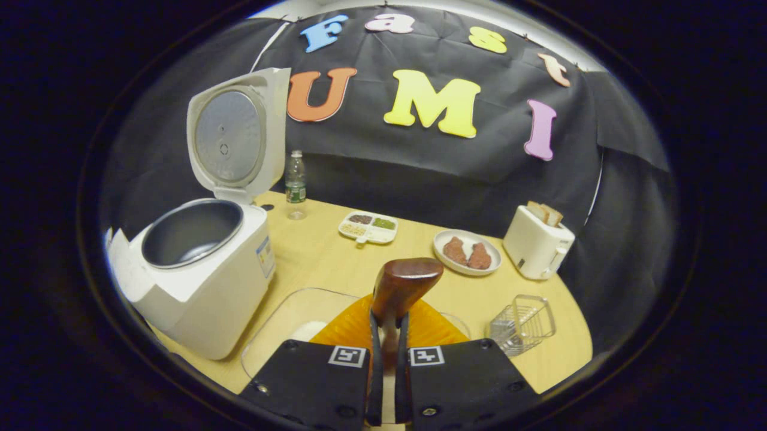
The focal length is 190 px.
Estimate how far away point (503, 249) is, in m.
0.54
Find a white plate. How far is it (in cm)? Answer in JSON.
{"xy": [470, 238], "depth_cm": 55.8}
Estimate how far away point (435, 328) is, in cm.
8.6
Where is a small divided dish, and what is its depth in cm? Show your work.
Position in the image: (366, 226)
Endpoints: (340, 223), (395, 234)
Apparent size = sqrt((395 - 340)^2 + (234 - 223)^2) = 56 px
Real size ≈ 16.6 cm
Depth = focal length * real size / apparent size = 190 * 16.6 / 56 = 56.3 cm
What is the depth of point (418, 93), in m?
0.59
